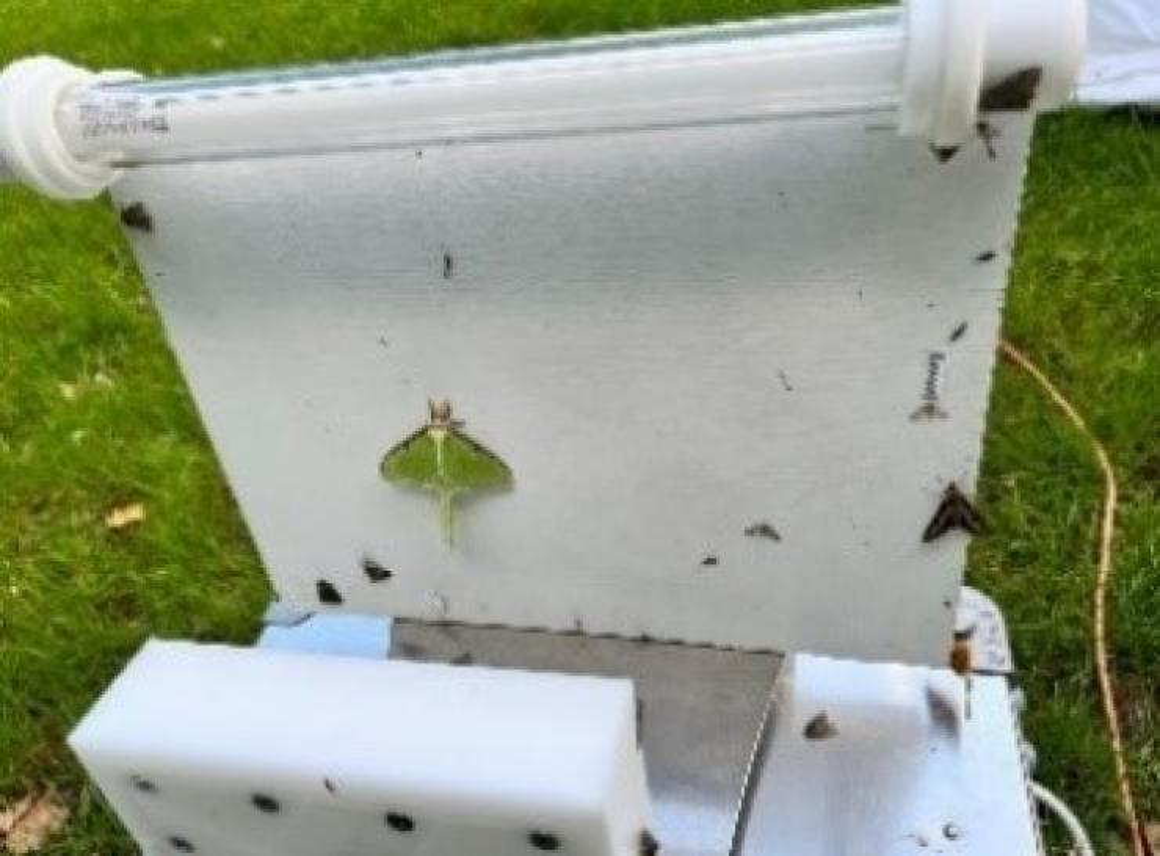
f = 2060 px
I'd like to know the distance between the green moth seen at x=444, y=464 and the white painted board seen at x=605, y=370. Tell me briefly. Around 14 cm.
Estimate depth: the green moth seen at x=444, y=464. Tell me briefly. 133 cm from the camera.
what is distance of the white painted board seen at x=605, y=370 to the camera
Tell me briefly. Close to 126 cm.
